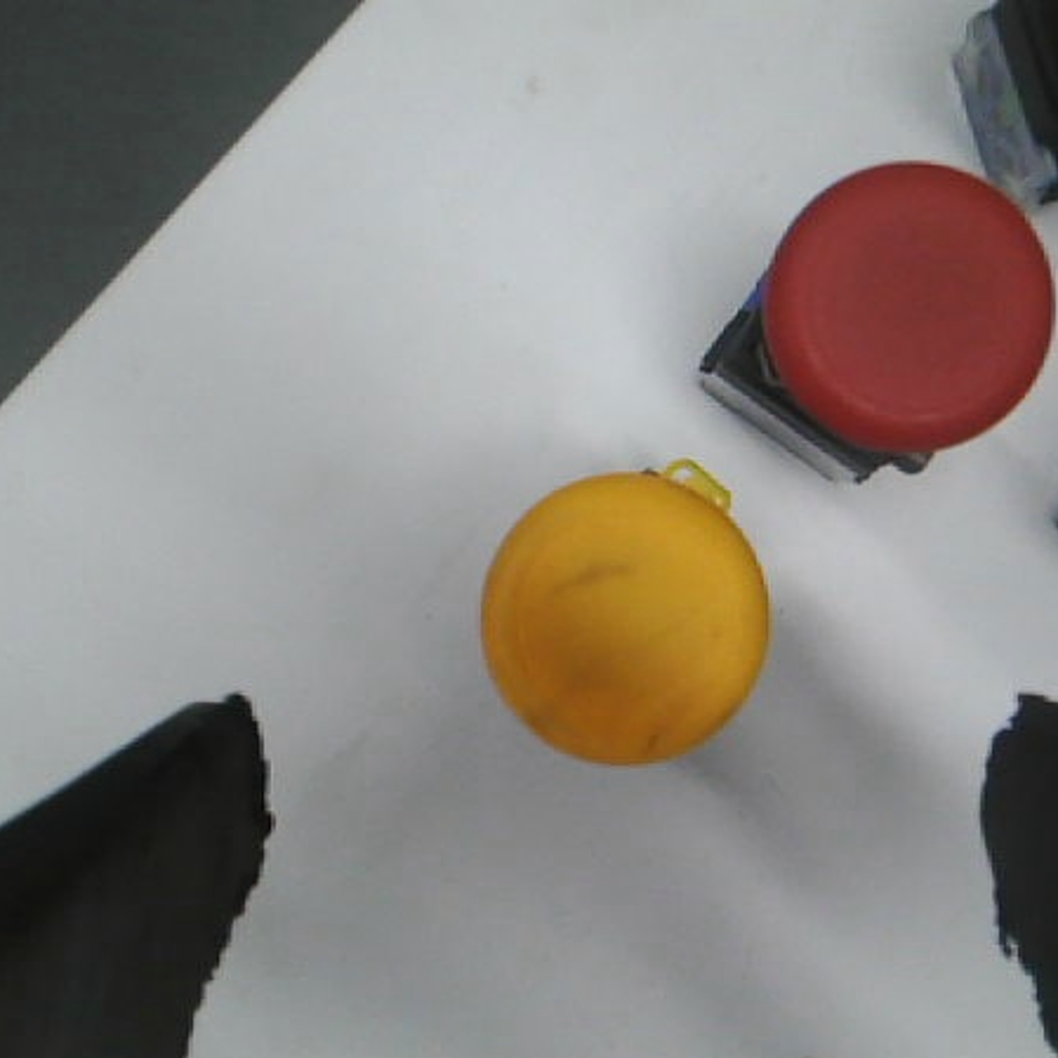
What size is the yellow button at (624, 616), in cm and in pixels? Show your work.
Real span ≈ 3.8 cm
Endpoints: (601, 476), (648, 761)
Apparent span = √((648 - 601)² + (761 - 476)²) = 289 px
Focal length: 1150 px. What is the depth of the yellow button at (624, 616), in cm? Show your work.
Distance from the camera = focal length × real span / apparent span = 1150 × 3.8 / 289 = 15.1 cm
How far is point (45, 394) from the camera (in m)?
0.22
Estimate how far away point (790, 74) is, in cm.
22.7
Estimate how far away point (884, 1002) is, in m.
0.22
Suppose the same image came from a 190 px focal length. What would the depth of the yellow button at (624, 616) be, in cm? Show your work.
Distance from the camera = focal length × real span / apparent span = 190 × 3.8 / 289 = 2.5 cm
